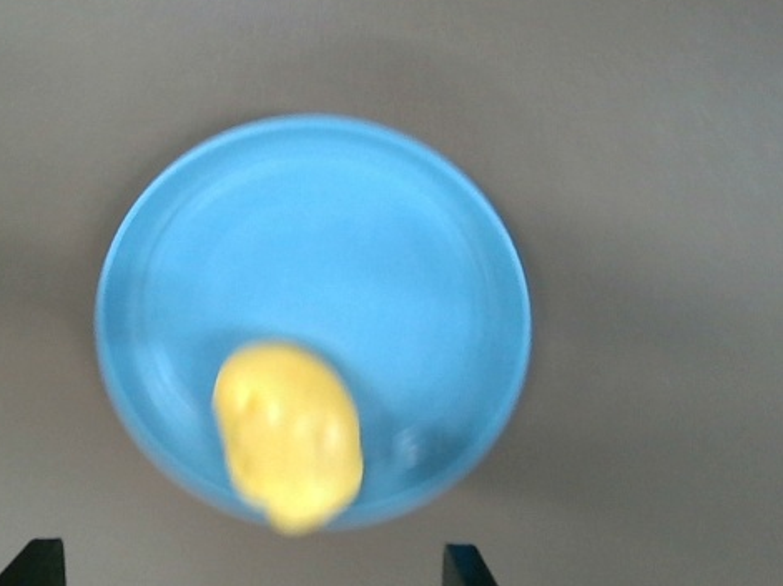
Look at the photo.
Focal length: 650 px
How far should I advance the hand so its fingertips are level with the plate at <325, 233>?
Approx. 14.0 cm.
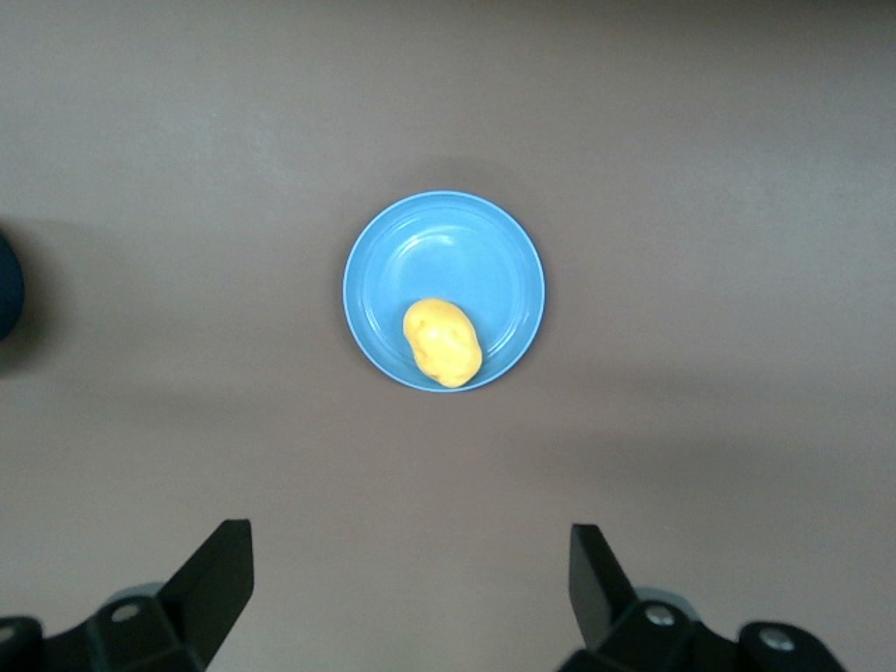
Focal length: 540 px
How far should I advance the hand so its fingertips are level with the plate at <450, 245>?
Approx. 39.8 cm.
